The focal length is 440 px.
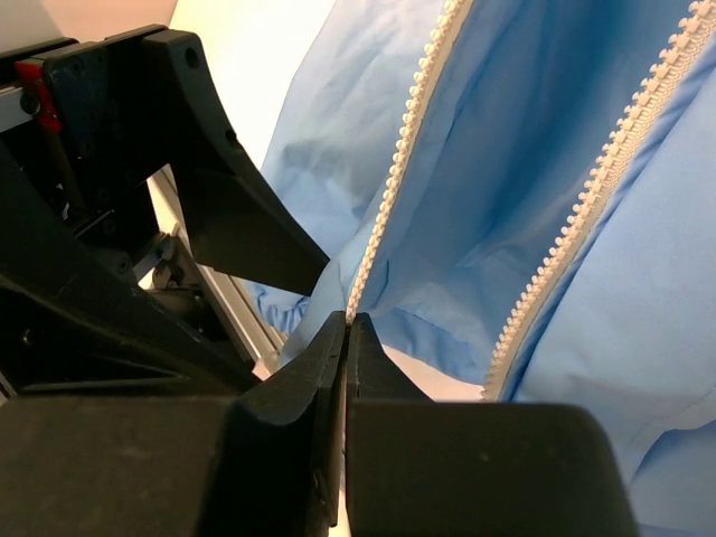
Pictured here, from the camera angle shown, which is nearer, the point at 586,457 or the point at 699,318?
the point at 586,457

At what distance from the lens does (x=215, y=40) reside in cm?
46.9

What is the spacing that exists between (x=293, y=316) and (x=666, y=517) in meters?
0.232

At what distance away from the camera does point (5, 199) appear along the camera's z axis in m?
0.105

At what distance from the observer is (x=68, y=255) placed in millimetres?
117

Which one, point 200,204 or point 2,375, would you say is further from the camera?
point 200,204

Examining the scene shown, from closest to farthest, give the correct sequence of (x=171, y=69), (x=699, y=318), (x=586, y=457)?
(x=586, y=457)
(x=699, y=318)
(x=171, y=69)

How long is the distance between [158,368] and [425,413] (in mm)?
125

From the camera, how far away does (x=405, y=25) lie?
0.768ft

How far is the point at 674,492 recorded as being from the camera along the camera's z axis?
0.166 meters

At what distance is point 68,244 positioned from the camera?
0.383ft

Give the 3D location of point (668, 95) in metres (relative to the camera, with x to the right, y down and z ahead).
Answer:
(0.077, -0.043, 0.111)

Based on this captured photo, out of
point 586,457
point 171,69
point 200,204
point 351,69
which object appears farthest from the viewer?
point 351,69

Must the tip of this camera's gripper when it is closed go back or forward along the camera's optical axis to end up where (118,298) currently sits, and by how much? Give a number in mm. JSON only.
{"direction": "back", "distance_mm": 24}

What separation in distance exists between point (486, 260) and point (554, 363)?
0.247 ft

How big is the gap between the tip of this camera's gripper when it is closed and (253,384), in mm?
38

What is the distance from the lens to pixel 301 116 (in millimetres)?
271

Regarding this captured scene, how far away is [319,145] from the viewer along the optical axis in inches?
10.61

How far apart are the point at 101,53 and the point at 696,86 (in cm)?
17.5

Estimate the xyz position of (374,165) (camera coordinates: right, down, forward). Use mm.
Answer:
(4, -59, 258)

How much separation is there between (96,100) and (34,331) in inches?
3.03

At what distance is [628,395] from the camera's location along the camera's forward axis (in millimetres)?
128

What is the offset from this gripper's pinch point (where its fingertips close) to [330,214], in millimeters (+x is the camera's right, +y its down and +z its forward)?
(-19, -53, 139)

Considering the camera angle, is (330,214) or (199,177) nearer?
(199,177)

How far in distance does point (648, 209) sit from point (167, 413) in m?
0.126

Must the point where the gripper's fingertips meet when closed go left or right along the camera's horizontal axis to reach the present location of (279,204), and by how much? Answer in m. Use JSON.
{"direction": "left", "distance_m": 0.033}

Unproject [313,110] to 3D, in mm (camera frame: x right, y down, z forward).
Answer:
(-33, -94, 265)
